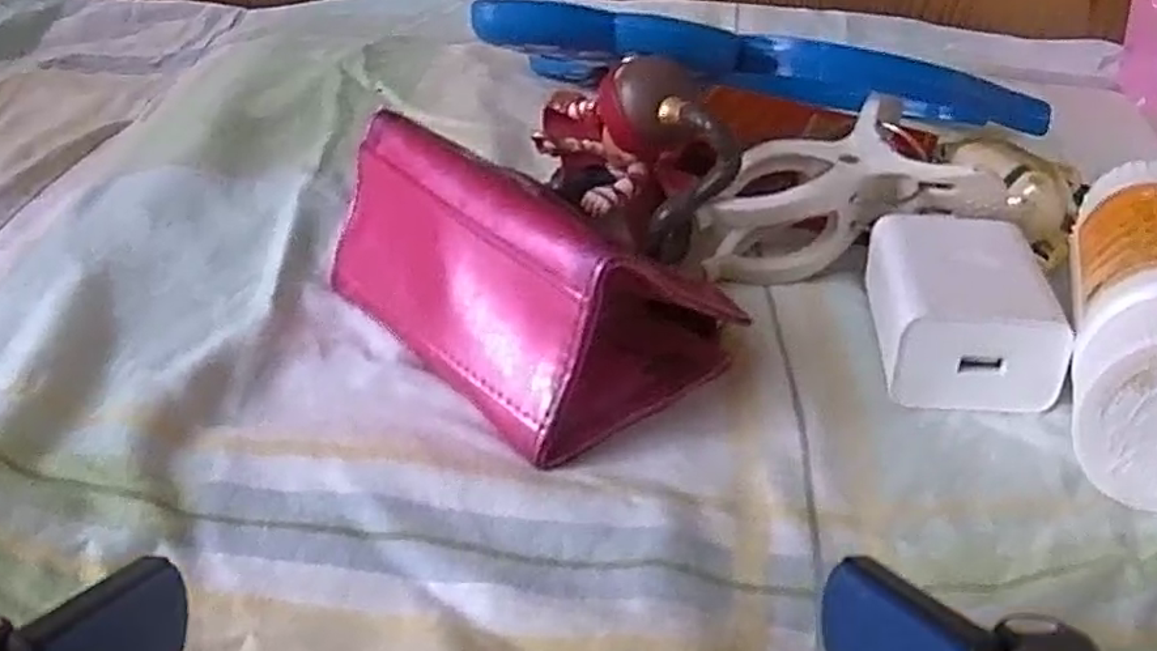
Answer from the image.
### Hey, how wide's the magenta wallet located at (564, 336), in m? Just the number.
0.050

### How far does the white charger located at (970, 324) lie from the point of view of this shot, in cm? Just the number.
21.3

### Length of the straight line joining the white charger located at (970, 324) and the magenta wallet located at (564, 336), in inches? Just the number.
3.9

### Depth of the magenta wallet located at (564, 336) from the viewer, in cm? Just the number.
20.2

